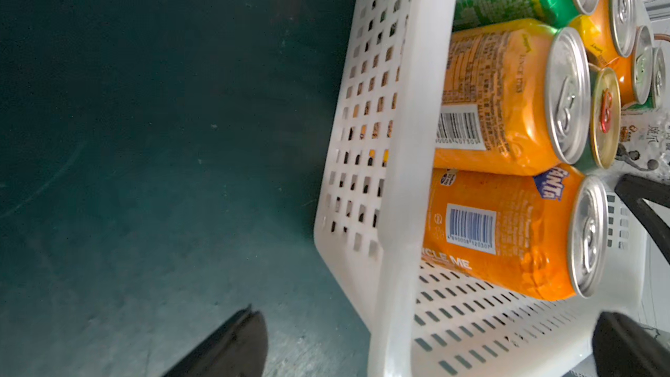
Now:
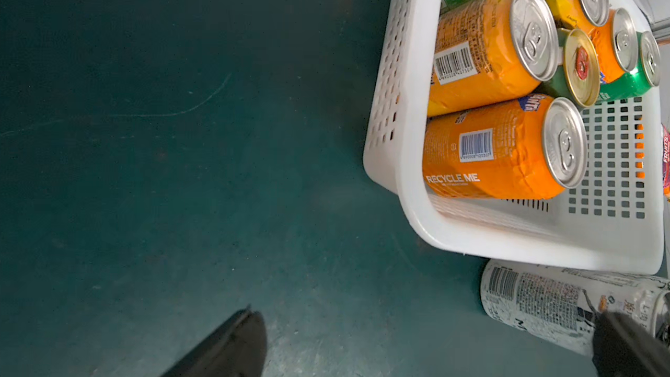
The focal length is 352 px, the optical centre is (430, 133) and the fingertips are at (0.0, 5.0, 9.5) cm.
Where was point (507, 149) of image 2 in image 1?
[517, 249]
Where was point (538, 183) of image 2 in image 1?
[552, 292]
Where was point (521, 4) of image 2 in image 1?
[557, 54]
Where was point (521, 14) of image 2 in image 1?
[556, 70]
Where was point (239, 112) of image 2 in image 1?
[108, 199]
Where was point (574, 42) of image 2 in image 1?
[601, 85]
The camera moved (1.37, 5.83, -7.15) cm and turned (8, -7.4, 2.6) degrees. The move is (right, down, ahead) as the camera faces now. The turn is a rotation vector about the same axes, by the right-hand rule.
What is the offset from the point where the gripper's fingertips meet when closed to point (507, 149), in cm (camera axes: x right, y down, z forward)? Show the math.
In image 1: (517, 249)
Lens distortion: small
Corrected for the turn = (517, 249) rotated by (-8, 7.4, -2.6) degrees = (581, 308)
Shift in y = 308 - 149 = 159 px
Pixels from centre = 308 - 133 = 175 px
Depth = (focal length * move down - pixels from centre * move ahead) / shift = (352 * 5.83 - 175 * (-7.15)) / 159 = (2052.16 - (-1251.25)) / 159 = 3303.41 / 159 = 20.8 cm
Right of the camera = (x - centre x) * depth / focal length = (507 - 430) * 20.8 / 352 = 4.6 cm
Down from the camera = (y - centre y) * depth / focal length = (149 - 133) * 20.8 / 352 = 0.9 cm
From the fingertips = (right, down, depth) - fingertips = (4.6, 0.9, 20.8) - (0.0, 5.0, 9.5) = (4.6, -4.1, 11.3) cm
Between the fingers? no
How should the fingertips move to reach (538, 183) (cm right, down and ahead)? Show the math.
In image 1: (552, 292)
Lens distortion: small
Corrected for the turn = (552, 292) rotated by (-8, 7.4, -2.6) degrees = (628, 360)
Shift in y = 360 - 183 = 177 px
Pixels from centre = 360 - 133 = 227 px
Depth = (focal length * move down - pixels from centre * move ahead) / shift = (352 * 5.83 - 227 * (-7.15)) / 177 = (2052.16 - (-1623.05)) / 177 = 3675.21 / 177 = 20.8 cm
Right of the camera ≈ 6.3 cm
Down from the camera ≈ 2.7 cm
From the fingertips = (right, down, depth) - fingertips = (6.3, 2.7, 20.8) - (0.0, 5.0, 9.5) = (6.3, -2.3, 11.3) cm
Between the fingers? no
